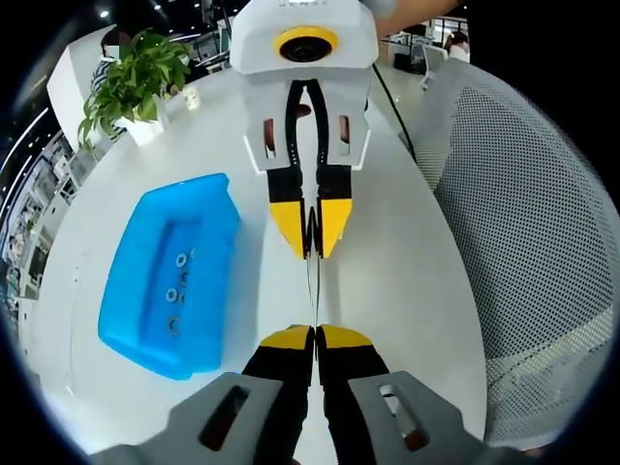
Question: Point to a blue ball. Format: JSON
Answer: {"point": null}

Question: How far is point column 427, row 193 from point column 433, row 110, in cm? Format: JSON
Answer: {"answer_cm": 13.4}

